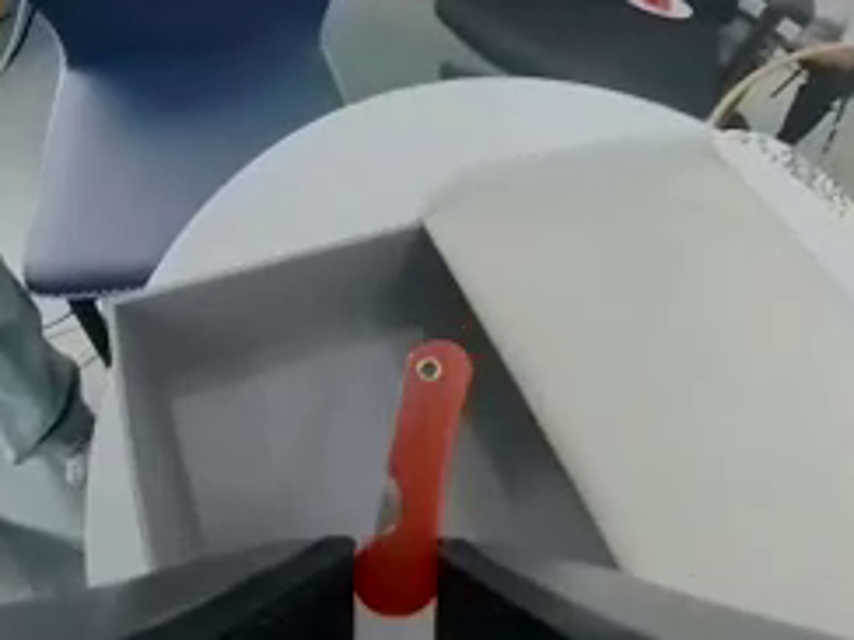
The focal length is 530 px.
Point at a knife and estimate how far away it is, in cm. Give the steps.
Location: (411, 456)
Opposite edges: (390, 613), (435, 340)
Size in pixels = √((435 - 390)² + (613 - 340)²) = 277 px
True size ≈ 6.1 cm
Depth = focal length × true size / size in pixels = 530 × 6.1 / 277 = 11.7 cm
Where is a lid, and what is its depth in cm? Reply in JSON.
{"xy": [691, 316], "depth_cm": 15.7}
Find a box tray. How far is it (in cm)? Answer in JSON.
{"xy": [208, 421], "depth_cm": 18.8}
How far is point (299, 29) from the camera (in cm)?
68.3
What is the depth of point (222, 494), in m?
0.175
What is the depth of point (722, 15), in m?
0.937
